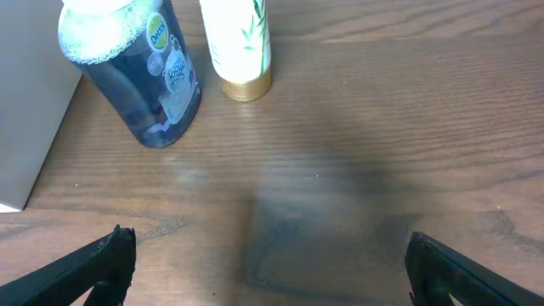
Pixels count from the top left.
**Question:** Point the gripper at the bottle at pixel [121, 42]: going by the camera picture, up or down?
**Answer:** up

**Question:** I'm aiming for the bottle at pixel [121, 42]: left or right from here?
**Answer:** left

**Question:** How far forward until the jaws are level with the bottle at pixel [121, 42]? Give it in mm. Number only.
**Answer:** 90

